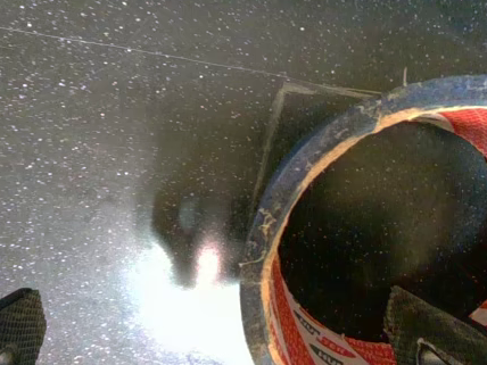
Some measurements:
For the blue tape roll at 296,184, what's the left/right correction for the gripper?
0.017 m right
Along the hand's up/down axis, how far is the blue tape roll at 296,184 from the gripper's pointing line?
0.034 m up
